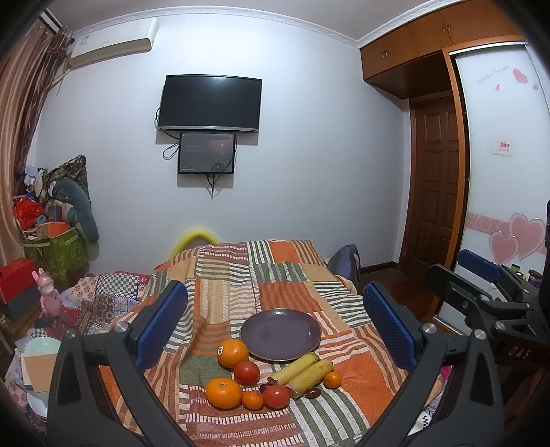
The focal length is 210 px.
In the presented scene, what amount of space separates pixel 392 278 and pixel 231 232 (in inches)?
68.81

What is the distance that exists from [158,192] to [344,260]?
1550mm

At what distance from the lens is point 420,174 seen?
184.2cm

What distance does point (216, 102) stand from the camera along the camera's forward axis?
4.198 ft

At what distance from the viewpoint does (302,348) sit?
0.41 meters

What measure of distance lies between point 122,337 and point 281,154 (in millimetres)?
1630

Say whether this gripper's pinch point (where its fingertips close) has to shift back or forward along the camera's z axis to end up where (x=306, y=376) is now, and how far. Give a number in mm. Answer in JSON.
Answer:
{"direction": "forward", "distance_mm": 170}

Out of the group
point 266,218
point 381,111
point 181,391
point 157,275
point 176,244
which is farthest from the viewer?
point 381,111

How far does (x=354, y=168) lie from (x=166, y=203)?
161.8 centimetres

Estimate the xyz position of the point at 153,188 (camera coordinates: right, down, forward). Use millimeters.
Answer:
(-883, -240, 1326)

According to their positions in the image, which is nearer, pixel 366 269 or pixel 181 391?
pixel 181 391

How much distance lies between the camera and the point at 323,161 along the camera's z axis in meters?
1.71

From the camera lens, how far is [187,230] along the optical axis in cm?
146.8

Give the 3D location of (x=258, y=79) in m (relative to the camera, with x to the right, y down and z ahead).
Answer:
(-0.132, -1.068, 1.329)

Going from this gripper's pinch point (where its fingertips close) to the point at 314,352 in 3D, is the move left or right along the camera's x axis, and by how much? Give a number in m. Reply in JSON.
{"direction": "right", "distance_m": 0.085}

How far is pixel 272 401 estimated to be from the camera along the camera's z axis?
0.25m

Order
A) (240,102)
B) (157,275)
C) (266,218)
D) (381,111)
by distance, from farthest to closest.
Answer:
(381,111)
(266,218)
(240,102)
(157,275)

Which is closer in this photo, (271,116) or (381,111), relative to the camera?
(271,116)

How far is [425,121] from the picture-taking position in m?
1.66

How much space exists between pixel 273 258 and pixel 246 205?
790mm

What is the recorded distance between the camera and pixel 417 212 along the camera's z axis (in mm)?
1911

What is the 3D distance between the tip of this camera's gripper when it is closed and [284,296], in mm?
553

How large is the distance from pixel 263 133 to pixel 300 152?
0.34 m

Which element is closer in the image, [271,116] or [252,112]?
[252,112]

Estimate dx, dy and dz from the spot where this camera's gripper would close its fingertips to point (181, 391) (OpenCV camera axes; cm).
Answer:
(-16.9, 27.0, 12.8)

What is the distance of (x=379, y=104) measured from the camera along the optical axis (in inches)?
70.23

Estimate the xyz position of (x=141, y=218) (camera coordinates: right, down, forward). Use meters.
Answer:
(-0.993, -0.025, 1.332)
